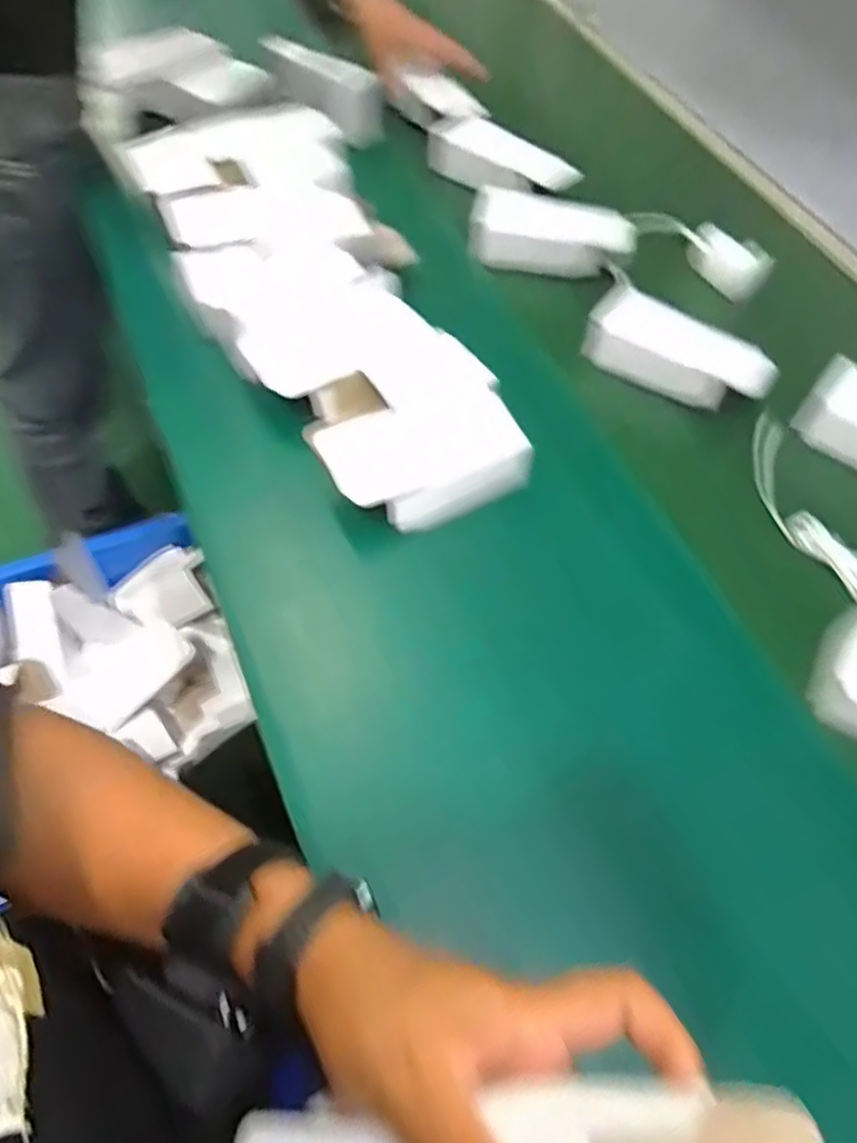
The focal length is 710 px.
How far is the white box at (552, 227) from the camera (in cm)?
72.2
